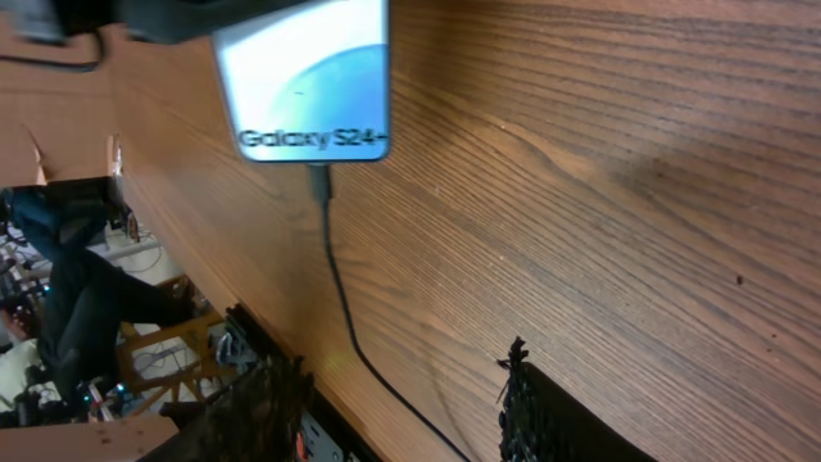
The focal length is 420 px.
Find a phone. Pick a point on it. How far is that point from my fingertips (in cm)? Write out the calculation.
Where the fingertips would meet: at (405, 381), depth ≈ 9.5 cm
Phone: at (303, 57), depth ≈ 17.8 cm
Ahead = object depth − fingertip depth = 17.8 − 9.5 = 8.3 cm
Right of the fingertips ≈ -4.4 cm
Down from the fingertips ≈ -10.8 cm
Straight-line distance = √(ahead² + right² + down²) = √(8.3² + (-4.4)² + (-10.8)²) = 14.3 cm
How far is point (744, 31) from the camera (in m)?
0.182
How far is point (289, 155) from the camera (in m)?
0.204
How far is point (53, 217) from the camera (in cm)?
228.4
